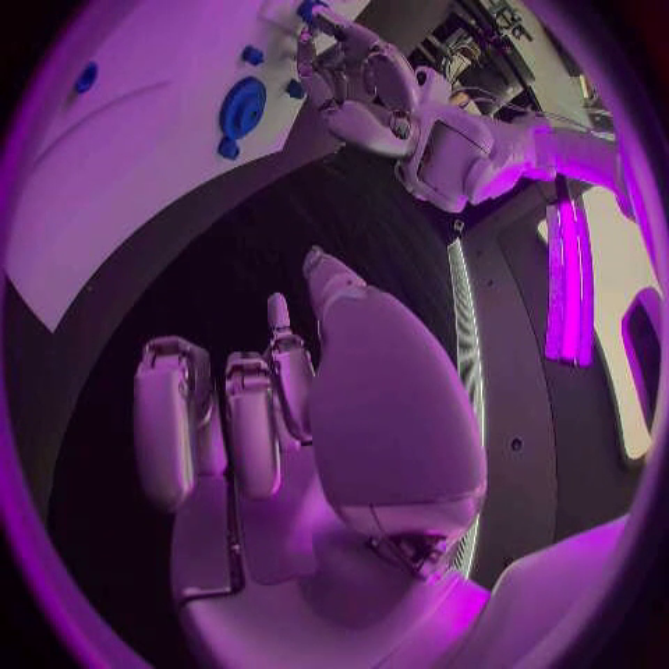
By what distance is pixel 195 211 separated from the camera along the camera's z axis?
218 millimetres

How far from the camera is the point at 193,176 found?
154mm

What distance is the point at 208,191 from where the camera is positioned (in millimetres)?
216

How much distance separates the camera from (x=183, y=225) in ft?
0.686

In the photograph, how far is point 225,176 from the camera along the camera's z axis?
227mm

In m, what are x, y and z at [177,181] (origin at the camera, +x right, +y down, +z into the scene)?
(-0.164, -0.133, 0.139)

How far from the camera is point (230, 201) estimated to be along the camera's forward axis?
28.8 centimetres

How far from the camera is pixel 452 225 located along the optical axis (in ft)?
7.485

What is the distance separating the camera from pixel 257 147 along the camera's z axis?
223 mm

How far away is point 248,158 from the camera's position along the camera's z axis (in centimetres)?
22.7
